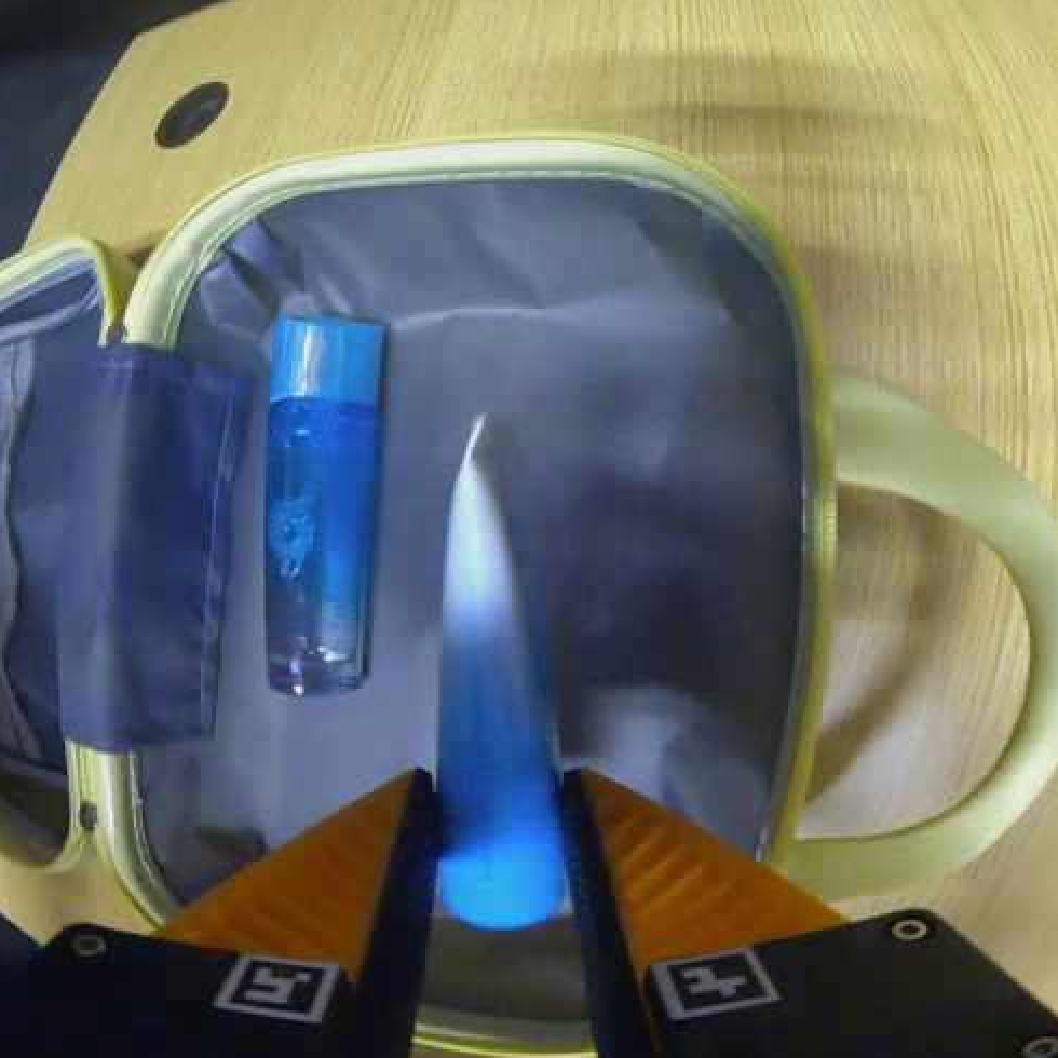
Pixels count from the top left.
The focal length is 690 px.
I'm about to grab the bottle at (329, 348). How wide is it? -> ~3.7 cm
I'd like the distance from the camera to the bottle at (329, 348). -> ~23.5 cm
